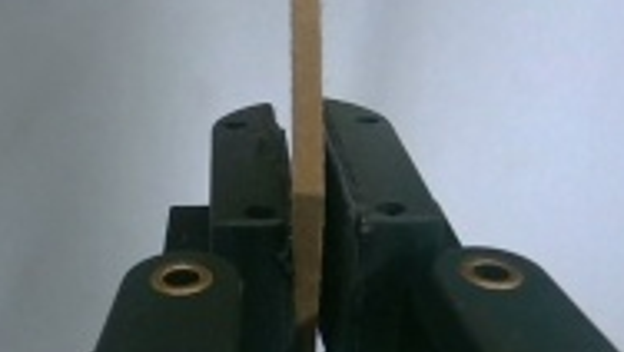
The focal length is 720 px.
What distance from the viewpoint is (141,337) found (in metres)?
0.067

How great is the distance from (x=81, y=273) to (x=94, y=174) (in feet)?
0.082

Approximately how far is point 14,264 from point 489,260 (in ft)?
0.347

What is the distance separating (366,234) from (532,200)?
0.134m

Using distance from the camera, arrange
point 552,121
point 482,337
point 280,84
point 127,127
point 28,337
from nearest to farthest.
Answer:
point 482,337 → point 28,337 → point 127,127 → point 280,84 → point 552,121

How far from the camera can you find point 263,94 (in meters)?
0.192

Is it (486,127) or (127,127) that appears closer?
(127,127)

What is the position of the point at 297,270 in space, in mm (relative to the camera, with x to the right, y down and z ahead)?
(-2, 11, 87)

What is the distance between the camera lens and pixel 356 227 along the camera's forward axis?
0.083 metres

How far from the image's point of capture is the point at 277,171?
96mm

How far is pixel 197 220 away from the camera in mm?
96

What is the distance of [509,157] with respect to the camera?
0.690ft

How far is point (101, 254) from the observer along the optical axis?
154 millimetres

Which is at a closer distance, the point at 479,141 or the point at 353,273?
the point at 353,273

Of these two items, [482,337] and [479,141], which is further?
[479,141]

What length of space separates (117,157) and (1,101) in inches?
1.19

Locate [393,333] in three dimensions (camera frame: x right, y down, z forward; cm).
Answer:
(0.9, 1.9, 8.6)

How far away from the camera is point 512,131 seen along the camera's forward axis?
0.216 m

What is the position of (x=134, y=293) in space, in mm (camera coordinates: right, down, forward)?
(-18, 12, 73)

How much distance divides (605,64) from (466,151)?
0.072 metres

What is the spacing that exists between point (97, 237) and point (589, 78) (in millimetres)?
165

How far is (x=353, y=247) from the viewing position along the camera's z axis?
0.083m

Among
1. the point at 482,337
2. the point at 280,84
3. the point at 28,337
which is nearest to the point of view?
the point at 482,337
